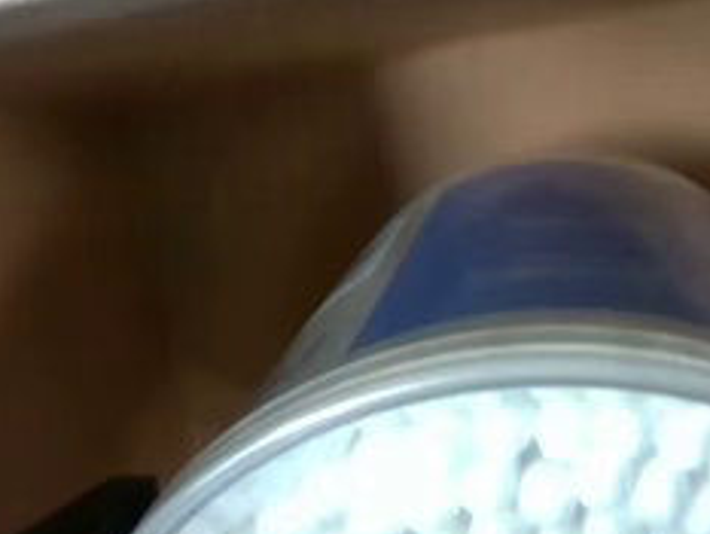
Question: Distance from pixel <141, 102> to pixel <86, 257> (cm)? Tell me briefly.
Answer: Roughly 2.8 cm in a straight line.

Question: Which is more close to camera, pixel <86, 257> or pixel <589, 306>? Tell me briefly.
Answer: Going with pixel <589, 306>.

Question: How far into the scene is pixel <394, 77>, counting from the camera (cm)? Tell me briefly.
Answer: 17.8 cm or so.

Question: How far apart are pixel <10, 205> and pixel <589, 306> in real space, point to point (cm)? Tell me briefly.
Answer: Just about 9.8 cm.

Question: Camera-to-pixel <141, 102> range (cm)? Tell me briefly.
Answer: Somewhere near 17.5 cm.

